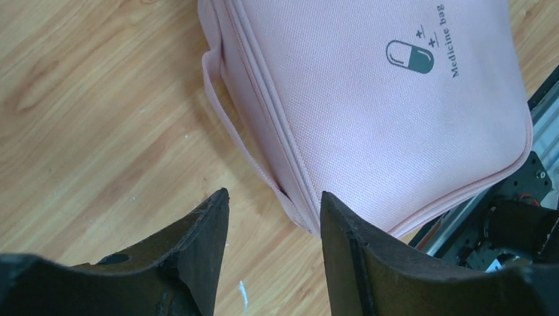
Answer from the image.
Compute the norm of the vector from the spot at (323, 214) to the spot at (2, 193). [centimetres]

Around 25.0 cm.

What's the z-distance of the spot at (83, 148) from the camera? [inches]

I'd estimate 10.0 in.

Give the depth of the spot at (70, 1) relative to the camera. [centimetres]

Its depth is about 24.1 cm.

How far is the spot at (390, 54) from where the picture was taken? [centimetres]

It's roughly 21.5 cm from the lens.

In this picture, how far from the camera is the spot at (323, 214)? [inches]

About 5.4 in.

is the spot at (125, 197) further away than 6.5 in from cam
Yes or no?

Yes

